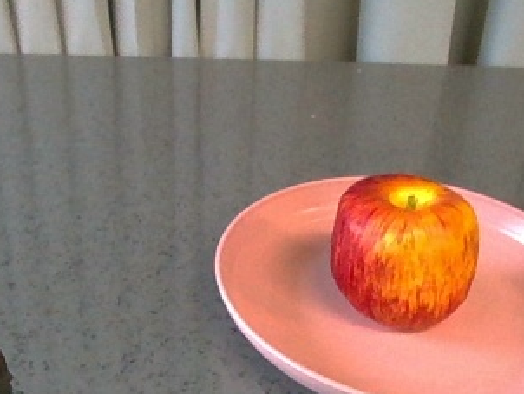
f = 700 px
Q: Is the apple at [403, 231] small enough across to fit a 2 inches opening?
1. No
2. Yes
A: 1
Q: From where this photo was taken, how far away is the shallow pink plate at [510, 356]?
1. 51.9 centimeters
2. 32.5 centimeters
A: 2
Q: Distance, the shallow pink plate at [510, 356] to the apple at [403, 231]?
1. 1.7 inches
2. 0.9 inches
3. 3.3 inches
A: 3
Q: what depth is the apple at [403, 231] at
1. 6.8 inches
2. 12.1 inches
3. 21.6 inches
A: 2
